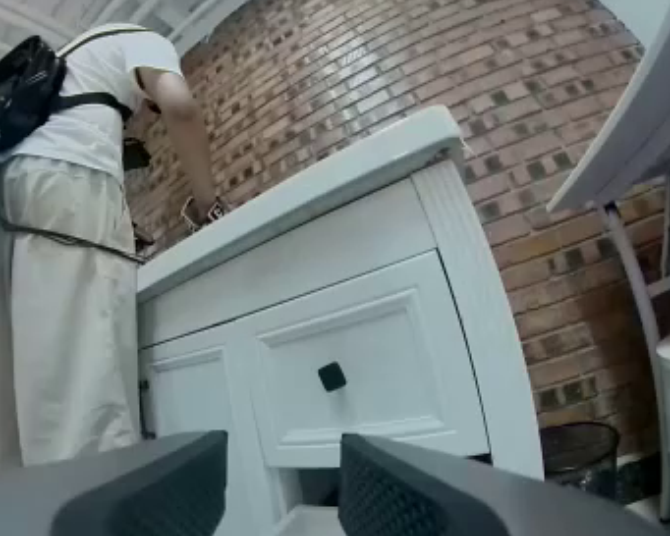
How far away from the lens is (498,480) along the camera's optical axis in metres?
0.066

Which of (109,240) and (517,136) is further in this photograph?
(517,136)

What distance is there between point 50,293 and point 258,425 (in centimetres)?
39.9

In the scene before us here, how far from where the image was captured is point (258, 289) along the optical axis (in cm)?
42.2

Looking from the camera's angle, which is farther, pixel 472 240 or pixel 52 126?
pixel 52 126

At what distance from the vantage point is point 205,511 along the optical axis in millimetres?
77

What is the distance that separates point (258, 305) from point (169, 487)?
1.191 ft

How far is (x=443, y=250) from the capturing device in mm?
328

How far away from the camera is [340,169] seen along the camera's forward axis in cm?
36.2

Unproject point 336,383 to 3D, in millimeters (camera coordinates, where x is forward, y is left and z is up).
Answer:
(341, -5, -138)

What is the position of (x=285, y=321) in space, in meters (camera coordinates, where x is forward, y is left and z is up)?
(0.394, 0.066, -0.072)

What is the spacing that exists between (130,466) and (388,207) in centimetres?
35.4

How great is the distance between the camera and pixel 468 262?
31.4cm

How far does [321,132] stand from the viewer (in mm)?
1072

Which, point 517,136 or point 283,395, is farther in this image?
point 517,136

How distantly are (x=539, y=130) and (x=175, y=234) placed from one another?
153.9 centimetres

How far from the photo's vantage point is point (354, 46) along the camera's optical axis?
3.520ft

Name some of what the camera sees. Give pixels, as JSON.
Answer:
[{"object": "black bin", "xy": [586, 452]}]
